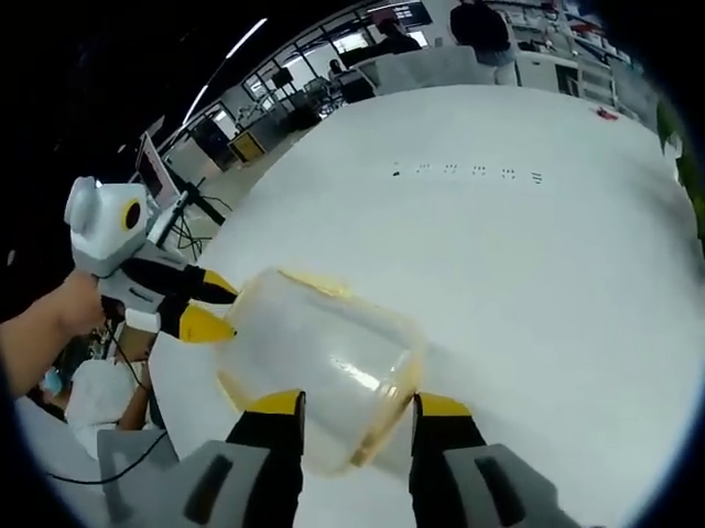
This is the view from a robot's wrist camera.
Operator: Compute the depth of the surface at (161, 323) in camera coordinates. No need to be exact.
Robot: Maybe 131 mm.
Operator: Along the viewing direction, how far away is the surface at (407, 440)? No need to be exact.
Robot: About 147 mm from the camera.
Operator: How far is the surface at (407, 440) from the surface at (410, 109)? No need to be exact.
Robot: Looks like 685 mm.
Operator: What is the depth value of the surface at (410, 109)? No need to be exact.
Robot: It's about 480 mm away.
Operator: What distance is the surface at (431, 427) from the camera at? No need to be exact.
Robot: That's 73 mm.
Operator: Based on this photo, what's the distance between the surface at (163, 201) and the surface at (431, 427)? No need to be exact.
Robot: That's roughly 900 mm.
